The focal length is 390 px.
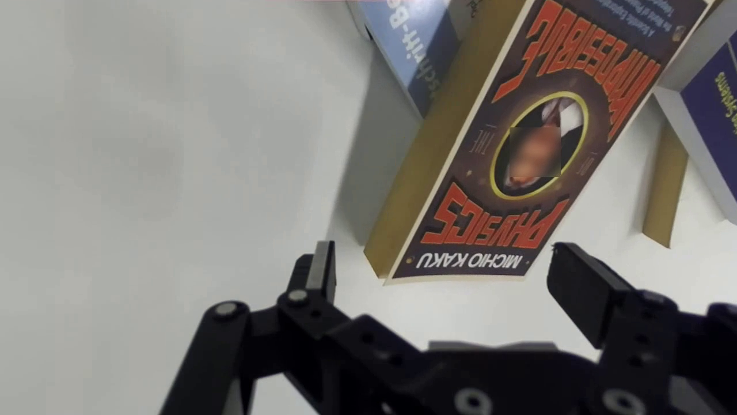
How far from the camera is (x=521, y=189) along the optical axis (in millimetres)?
232

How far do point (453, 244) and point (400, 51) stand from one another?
0.380 ft

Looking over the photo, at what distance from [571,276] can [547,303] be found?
23.6cm

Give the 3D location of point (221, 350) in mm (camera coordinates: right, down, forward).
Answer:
(-33, 33, 92)

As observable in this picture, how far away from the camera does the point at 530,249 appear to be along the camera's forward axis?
0.892 feet

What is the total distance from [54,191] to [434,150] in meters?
0.178

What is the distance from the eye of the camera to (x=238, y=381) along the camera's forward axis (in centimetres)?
8.7

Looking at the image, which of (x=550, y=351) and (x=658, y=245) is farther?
(x=658, y=245)

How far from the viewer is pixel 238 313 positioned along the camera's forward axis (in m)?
0.107

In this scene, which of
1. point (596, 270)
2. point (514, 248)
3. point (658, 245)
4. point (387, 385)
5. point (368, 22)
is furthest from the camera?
point (658, 245)

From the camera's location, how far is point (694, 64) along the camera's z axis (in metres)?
0.217

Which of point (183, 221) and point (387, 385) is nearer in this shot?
point (387, 385)

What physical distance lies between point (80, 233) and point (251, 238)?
0.264 ft

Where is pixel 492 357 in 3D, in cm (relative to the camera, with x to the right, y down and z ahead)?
(2.9, 3.3, 8.7)

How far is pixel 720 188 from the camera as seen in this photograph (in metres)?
0.293

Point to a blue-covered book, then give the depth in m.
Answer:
(411, 46), 0.177 m

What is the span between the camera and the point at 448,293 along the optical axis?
303mm

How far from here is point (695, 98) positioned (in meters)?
0.225
